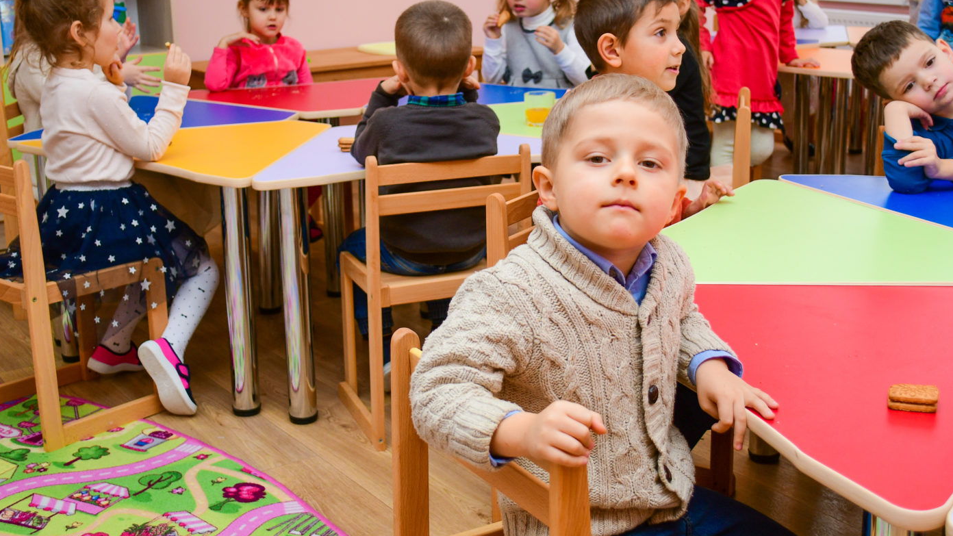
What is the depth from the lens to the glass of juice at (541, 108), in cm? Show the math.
Edge pixels: (539, 90), (539, 126)
True span across the view ≈ 10.6 cm
Span in the image = 126 - 90 = 36 px
Focal length ≈ 990 px
Distance = focal length * true span / span in the image = 990 * 10.6 / 36 = 291.5 cm
